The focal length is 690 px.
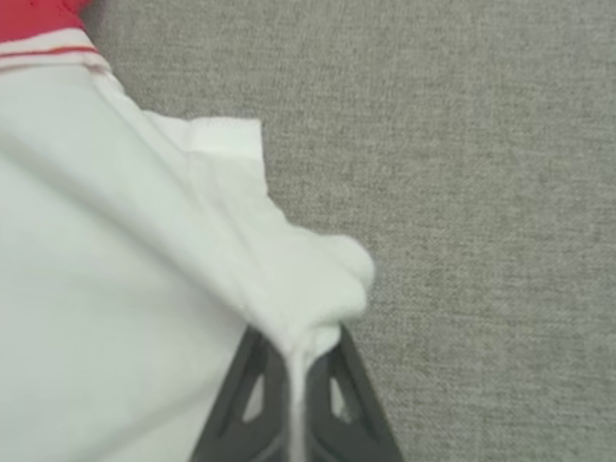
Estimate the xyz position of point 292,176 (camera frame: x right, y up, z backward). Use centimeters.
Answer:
(-0.4, 1.4, -17.8)

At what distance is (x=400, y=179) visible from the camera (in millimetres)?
177

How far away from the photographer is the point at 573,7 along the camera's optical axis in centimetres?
21.4

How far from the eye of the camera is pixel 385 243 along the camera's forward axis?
0.167m

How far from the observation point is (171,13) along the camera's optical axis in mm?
216

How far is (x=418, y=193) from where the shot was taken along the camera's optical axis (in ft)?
0.572

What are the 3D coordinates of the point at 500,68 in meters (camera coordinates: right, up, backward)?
(0.054, 0.045, -0.199)

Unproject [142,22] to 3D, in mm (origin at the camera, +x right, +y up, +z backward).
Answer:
(-52, 65, -214)

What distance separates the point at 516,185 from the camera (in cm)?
17.5

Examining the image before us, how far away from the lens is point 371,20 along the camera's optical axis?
0.696 ft

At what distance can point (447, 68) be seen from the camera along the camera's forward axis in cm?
19.9

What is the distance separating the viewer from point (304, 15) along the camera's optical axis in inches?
8.41
